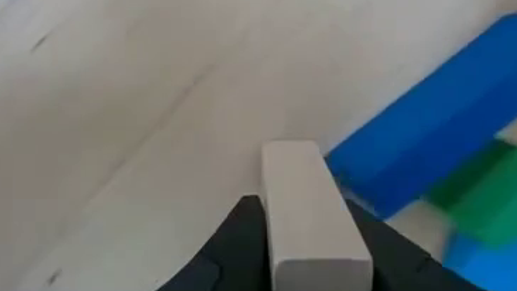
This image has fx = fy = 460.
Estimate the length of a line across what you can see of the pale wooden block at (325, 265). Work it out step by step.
True size ≈ 1.5 cm
Opposite edges: (270, 267), (372, 264)
Size in pixels = √((372 - 270)² + (267 - 264)²) = 102 px
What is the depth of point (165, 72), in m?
0.123
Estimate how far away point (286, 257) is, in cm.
6.8
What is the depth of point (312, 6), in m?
0.126
